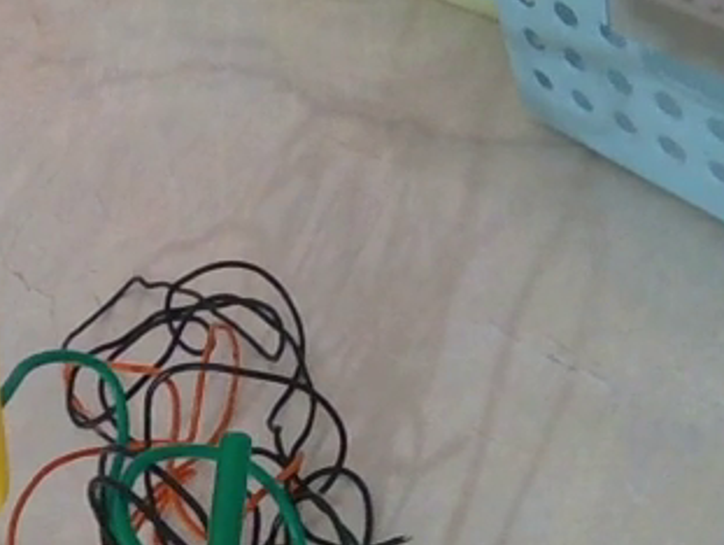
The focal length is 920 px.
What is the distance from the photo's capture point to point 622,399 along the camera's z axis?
0.765 feet

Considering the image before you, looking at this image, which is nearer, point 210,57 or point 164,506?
point 164,506

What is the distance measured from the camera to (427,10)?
346mm

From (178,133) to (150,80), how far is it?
0.139ft

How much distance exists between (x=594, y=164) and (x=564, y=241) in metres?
0.029

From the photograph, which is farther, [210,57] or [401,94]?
[210,57]

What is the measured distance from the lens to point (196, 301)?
0.291 metres

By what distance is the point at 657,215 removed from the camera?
263mm

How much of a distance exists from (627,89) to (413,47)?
0.366 feet

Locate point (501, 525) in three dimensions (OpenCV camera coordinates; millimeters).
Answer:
(32, 59, 221)

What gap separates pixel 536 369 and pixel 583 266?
0.111ft

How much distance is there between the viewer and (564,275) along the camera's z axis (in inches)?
10.20

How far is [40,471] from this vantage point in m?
0.266

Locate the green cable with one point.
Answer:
(224, 525)

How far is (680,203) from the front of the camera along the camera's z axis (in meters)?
0.263

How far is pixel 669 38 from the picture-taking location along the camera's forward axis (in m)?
0.194

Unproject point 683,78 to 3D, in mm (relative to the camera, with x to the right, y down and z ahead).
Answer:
(70, -43, 217)

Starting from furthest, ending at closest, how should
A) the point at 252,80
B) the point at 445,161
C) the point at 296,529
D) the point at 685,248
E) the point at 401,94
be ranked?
1. the point at 252,80
2. the point at 401,94
3. the point at 445,161
4. the point at 685,248
5. the point at 296,529
